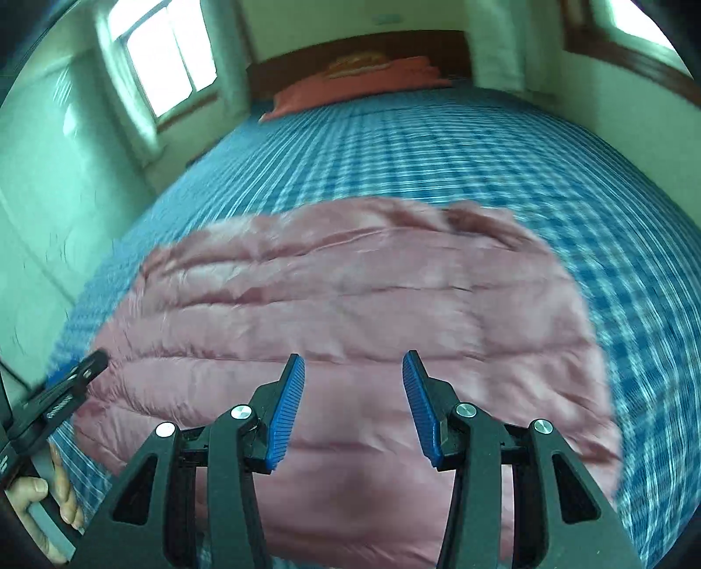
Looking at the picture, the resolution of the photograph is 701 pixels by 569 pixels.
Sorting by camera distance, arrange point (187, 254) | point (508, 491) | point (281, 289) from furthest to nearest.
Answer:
point (187, 254) → point (281, 289) → point (508, 491)

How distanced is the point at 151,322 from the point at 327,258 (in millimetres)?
229

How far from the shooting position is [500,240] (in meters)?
0.222

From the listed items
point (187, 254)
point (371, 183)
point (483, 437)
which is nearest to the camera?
point (483, 437)

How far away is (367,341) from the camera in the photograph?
194 mm

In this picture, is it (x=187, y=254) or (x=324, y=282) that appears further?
(x=187, y=254)

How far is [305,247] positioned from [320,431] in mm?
191

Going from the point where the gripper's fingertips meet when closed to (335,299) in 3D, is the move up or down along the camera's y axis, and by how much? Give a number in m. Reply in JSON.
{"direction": "up", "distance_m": 0.032}

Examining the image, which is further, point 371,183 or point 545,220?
point 371,183

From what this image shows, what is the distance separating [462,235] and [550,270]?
0.303ft

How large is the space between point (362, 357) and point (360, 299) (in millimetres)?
53

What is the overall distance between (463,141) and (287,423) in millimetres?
560

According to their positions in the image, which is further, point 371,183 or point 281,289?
point 371,183

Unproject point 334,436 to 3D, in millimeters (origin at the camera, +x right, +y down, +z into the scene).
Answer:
(-12, 88, 148)

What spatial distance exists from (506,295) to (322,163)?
0.447 m

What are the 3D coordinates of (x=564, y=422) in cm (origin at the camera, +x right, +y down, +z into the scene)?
(13.4, 8.2, 11.6)

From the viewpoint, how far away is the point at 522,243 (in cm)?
21.6

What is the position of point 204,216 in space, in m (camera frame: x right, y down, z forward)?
(-0.304, -0.157, 0.467)

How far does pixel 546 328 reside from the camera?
161 millimetres

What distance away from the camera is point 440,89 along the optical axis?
3.036ft

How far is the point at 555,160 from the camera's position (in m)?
0.348

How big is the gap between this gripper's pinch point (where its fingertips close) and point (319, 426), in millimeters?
59

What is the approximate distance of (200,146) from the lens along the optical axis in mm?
1640

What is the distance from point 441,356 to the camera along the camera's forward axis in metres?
0.174

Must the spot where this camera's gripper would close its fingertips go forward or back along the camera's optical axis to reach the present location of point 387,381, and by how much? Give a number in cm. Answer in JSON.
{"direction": "forward", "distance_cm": 4.2}

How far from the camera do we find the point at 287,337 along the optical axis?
8.24 inches

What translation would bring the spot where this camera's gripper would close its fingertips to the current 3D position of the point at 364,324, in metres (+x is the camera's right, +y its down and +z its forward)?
(0.006, -0.013, 0.075)
